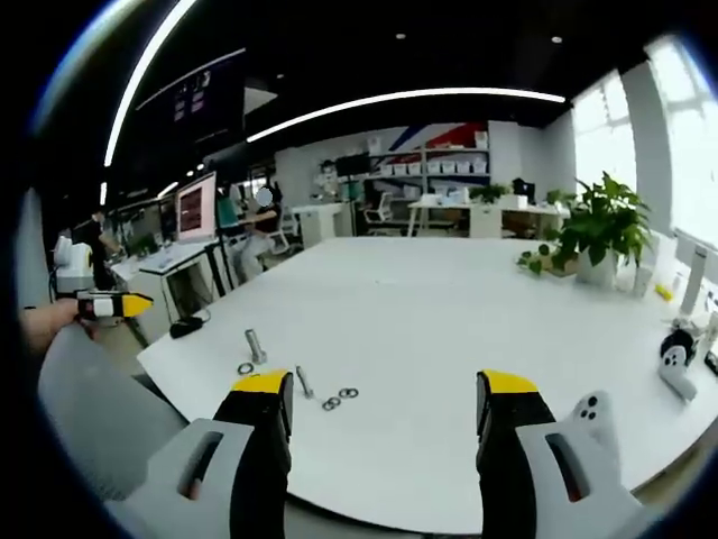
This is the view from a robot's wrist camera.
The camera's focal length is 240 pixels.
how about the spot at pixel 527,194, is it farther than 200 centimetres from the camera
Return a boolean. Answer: True
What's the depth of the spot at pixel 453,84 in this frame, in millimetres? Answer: Roughly 3352 millimetres.
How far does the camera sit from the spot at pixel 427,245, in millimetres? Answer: Roughly 1076 millimetres.
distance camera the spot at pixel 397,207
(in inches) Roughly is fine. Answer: Roughly 217 inches.
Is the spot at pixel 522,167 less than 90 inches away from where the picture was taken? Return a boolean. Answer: False
